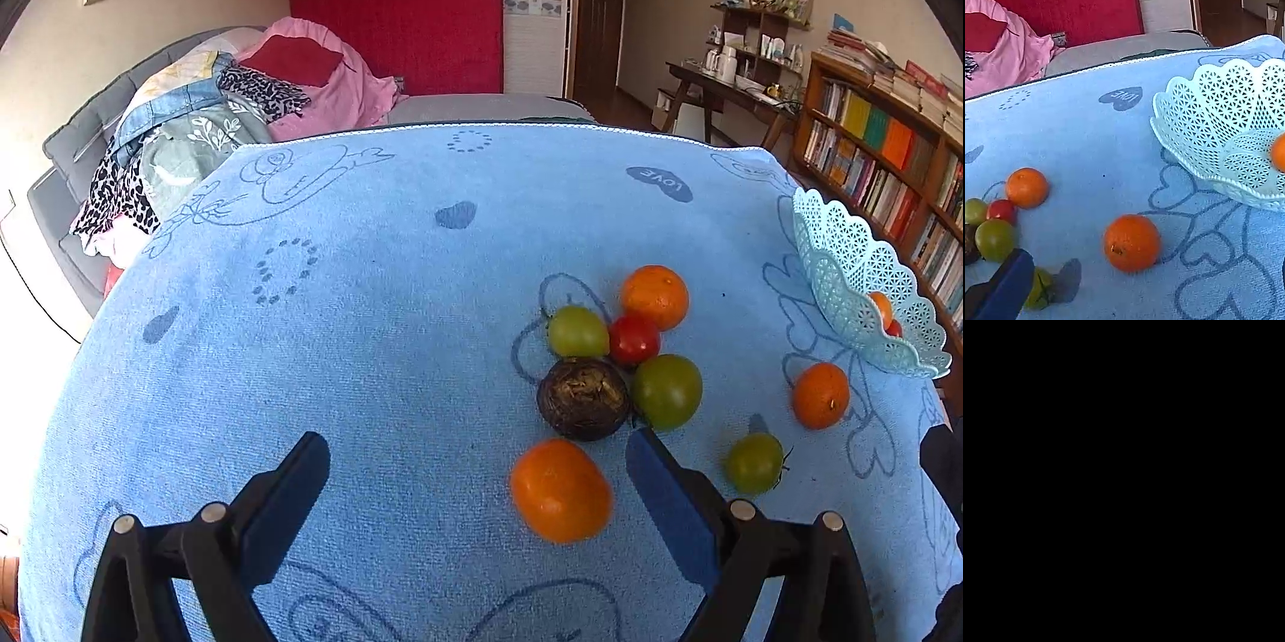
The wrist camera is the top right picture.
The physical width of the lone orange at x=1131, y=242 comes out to 4 centimetres.
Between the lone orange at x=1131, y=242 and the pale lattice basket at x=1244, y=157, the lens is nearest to the lone orange.
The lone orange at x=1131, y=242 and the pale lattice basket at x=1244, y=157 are 14 centimetres apart.
